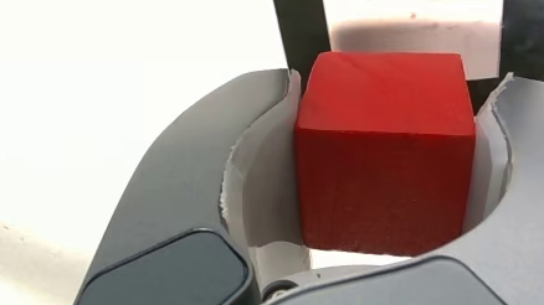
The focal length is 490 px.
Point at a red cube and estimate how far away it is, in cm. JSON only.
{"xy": [416, 170], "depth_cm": 10.9}
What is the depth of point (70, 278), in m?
0.302
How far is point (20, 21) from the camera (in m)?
0.193
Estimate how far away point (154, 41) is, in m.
0.192
